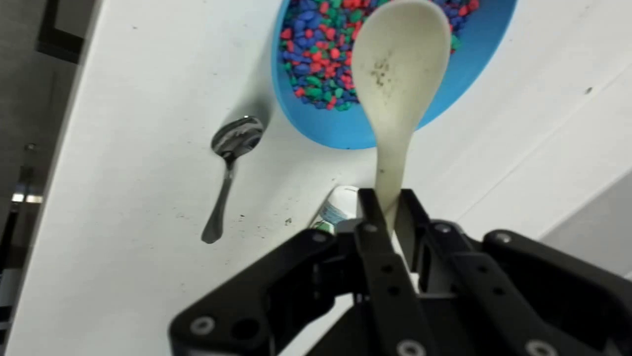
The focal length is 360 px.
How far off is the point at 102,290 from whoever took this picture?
40.5 centimeters
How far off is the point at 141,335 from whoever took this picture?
51.5 centimeters
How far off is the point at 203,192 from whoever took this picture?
35.5 centimeters
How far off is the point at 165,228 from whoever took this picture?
37.1 centimeters
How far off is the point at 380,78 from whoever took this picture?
14.5 centimeters
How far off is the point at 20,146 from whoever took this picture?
113.1 centimeters
